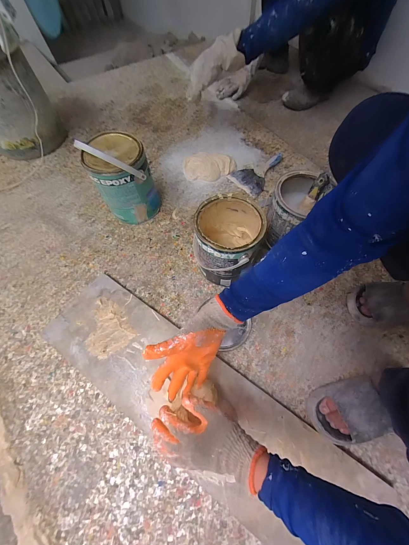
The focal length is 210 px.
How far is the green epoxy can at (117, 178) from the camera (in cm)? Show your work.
Endpoints: (102, 132), (140, 223)
True size ≈ 29.0 cm
Apparent size = √((140 − 102)² + (223 − 132)²) = 99 px
Depth = focal length × true size / apparent size = 210 × 29.0 / 99 = 61.5 cm
